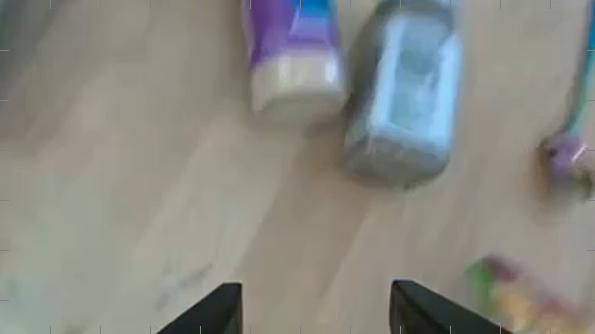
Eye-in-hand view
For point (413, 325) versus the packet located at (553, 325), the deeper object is the packet located at (553, 325).
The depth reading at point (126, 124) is 9.9 inches.
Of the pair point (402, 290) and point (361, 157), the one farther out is point (361, 157).
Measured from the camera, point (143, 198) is 9.5 inches away.
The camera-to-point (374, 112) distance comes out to 9.7 inches.
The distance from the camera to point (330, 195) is 10.7 inches.
